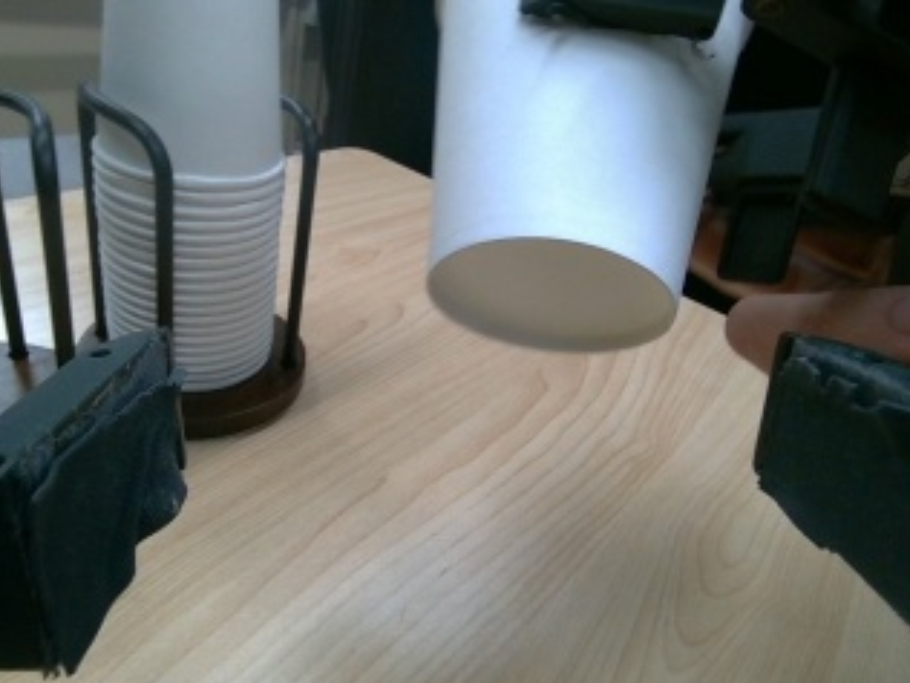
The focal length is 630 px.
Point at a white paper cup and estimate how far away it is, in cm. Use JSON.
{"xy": [583, 108], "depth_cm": 11.4}
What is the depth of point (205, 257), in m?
0.244
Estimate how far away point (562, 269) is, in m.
0.121
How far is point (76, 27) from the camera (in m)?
1.356
